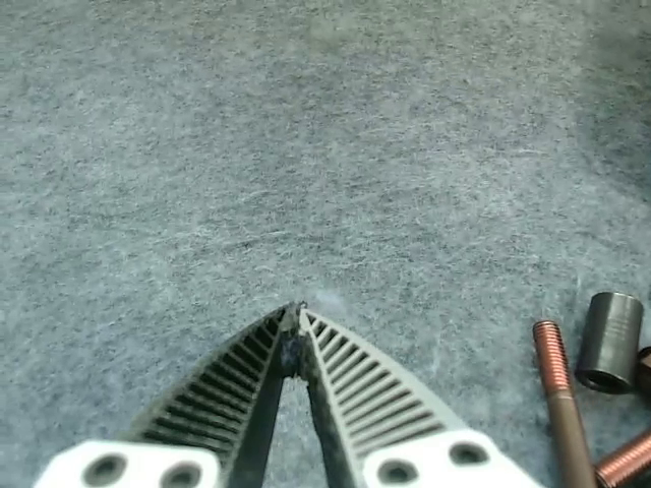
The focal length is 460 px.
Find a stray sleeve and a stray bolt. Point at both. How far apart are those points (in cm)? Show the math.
Stray sleeve: at (609, 340), depth ≈ 16.4 cm
Stray bolt: at (557, 397), depth ≈ 16.1 cm
Offset in the image plane ≈ 2.8 cm
Depth offset = 16.4 - 16.1 = 0.3 cm
Distance = √(offset in the image plane² + depth offset²) = √(2.8² + 0.3²) = 2.8 cm
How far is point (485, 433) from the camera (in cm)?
16.2
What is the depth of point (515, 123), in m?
0.241
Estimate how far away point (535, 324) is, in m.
0.180
